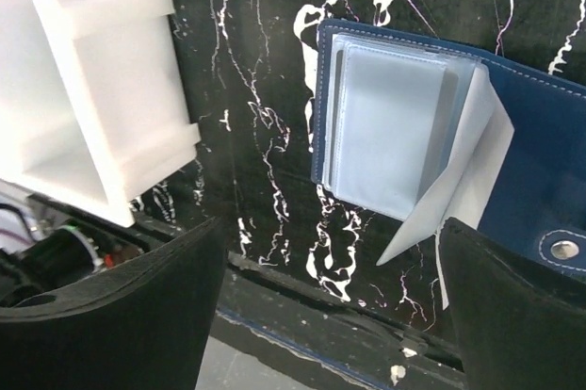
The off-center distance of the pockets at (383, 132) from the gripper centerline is 27 mm to the right.
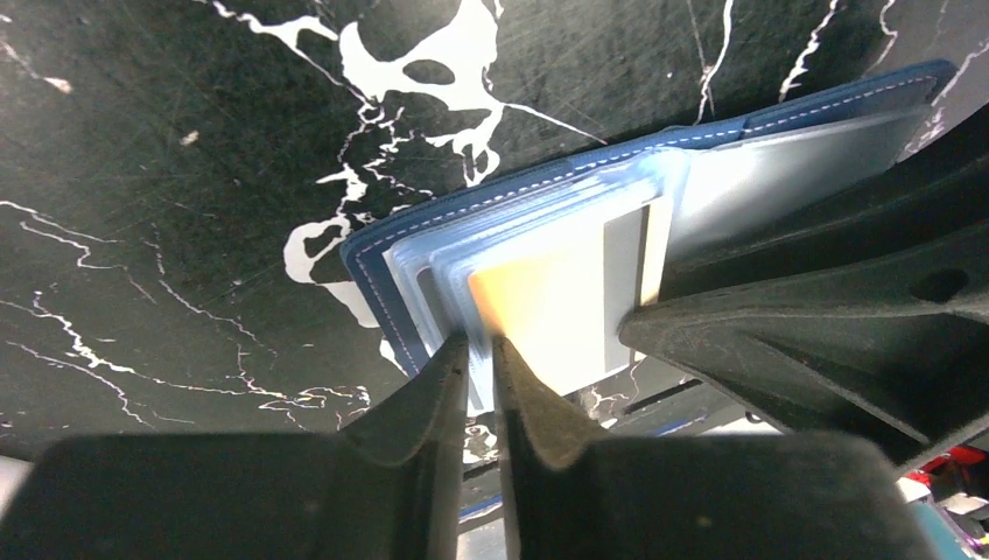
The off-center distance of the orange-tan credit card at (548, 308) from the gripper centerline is 20 mm to the right.
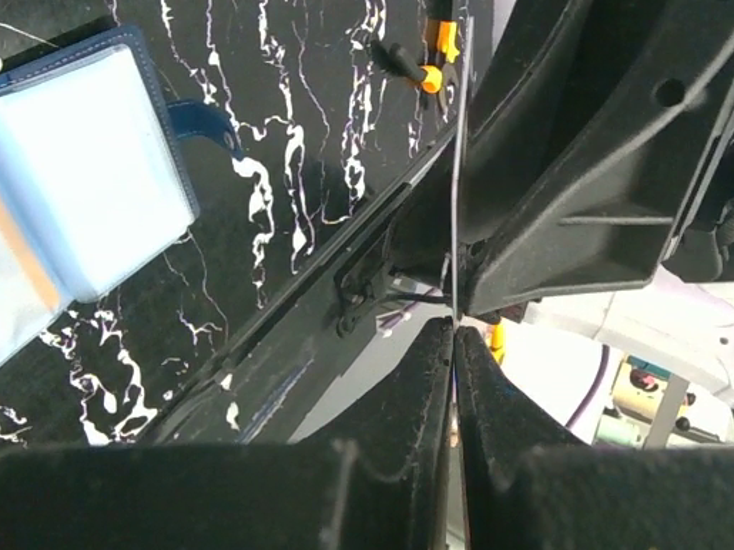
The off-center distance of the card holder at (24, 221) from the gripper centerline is 170 mm to the left.
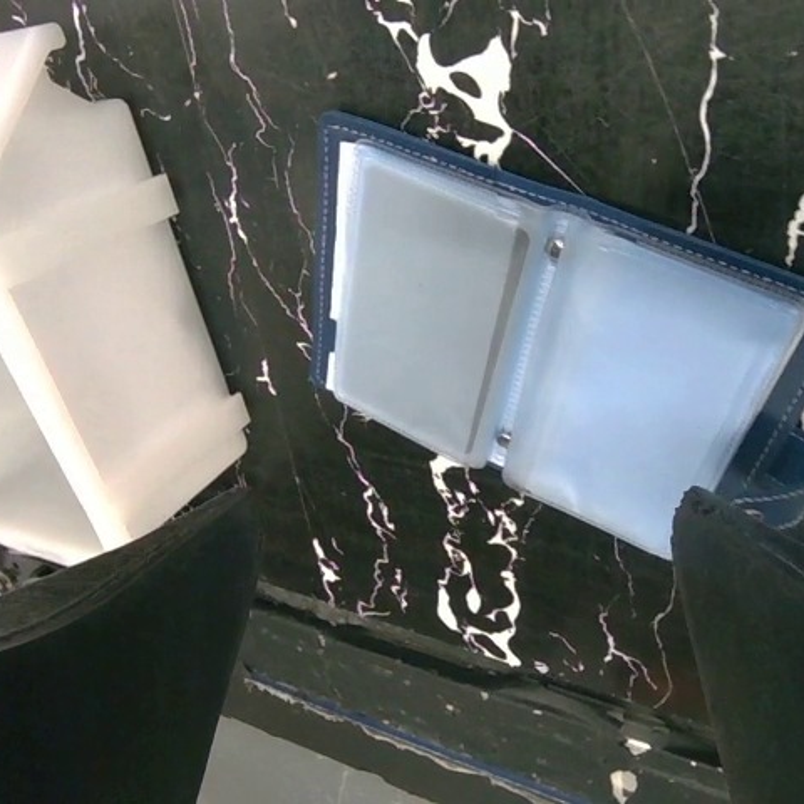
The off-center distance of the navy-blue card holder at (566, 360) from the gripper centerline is 30 mm to the right.
